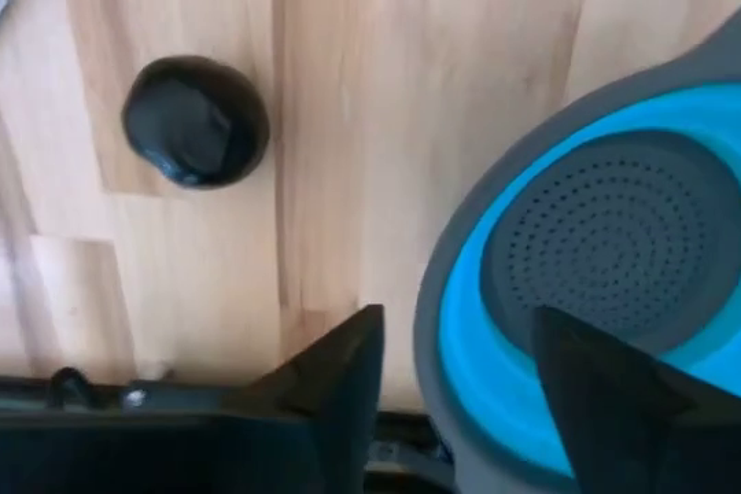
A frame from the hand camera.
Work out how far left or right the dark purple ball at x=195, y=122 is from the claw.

Left 0.100 m.

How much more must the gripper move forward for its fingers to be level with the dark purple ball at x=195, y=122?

0.085 m.

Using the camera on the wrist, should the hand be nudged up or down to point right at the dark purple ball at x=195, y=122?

Up.

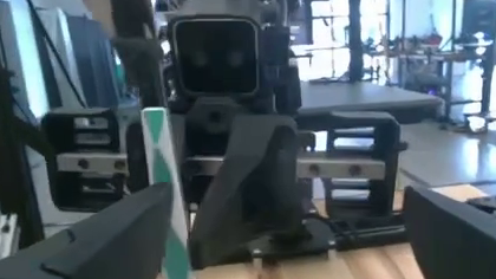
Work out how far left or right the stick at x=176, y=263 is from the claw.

Left 0.036 m.

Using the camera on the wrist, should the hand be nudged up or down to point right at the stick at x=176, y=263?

Down.

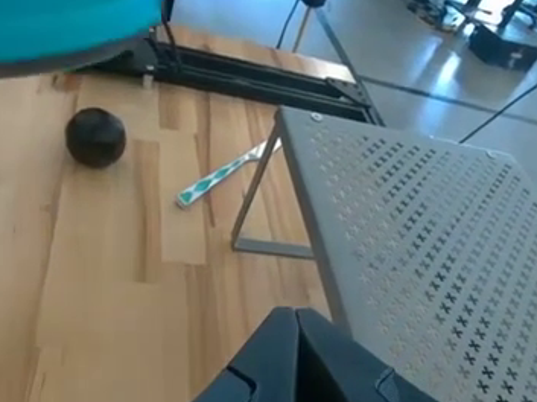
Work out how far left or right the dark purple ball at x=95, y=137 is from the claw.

Left 0.161 m.

